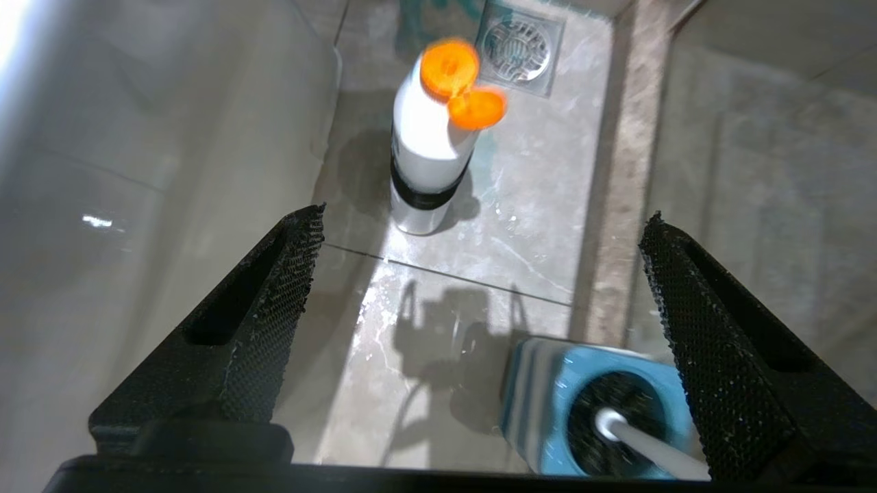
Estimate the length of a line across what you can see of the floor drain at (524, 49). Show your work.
True span: about 10.2 cm
Opposite edges: (477, 36), (557, 59)
Span in pixels = sqrt((557 - 477)^2 + (59 - 36)^2) = 83 px
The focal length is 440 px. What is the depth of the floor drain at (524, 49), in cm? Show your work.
Depth = focal length * true span / span in pixels = 440 * 10.2 / 83 = 54.1 cm
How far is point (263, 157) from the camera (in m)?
0.388
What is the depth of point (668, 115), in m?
0.484
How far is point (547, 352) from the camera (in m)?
0.353
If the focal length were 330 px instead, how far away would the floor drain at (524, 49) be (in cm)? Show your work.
Depth = focal length * true span / span in pixels = 330 * 10.2 / 83 = 40.6 cm
